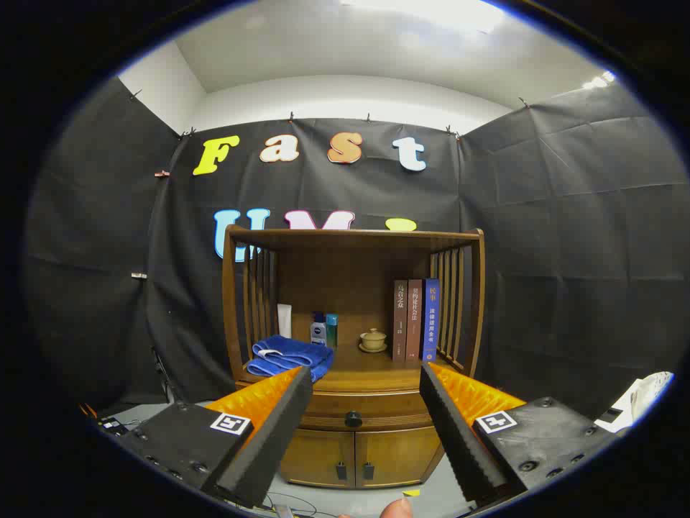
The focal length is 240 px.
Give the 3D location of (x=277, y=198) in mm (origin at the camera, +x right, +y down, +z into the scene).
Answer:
(-375, -380, 1214)

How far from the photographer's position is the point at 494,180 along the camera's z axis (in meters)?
1.040

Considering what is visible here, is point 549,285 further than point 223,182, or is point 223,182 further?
point 223,182

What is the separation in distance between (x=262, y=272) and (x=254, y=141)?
113.6cm

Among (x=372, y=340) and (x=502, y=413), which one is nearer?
(x=502, y=413)

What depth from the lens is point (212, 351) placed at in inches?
43.11

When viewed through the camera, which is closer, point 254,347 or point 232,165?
point 254,347

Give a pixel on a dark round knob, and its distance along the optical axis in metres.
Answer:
(353,419), 0.396 metres

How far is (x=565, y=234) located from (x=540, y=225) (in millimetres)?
145

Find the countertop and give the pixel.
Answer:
[369, 365]

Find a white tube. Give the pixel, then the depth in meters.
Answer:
[284, 320], 0.721 meters

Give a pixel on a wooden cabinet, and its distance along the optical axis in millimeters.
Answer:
(353, 302), 790 millimeters

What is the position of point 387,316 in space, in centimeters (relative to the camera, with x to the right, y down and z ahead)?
(14.2, 22.5, 77.8)

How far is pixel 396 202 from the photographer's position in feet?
4.070

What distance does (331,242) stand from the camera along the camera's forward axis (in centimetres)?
58.1

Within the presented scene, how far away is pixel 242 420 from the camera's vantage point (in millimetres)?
63

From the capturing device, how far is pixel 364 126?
1.332m

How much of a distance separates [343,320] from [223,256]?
0.478m

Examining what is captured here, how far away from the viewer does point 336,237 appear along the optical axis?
51.5cm

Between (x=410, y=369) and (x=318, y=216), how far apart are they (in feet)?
3.112

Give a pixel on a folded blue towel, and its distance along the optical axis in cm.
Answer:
(290, 356), 51.5 cm

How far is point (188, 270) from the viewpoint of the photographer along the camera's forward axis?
110.3 centimetres
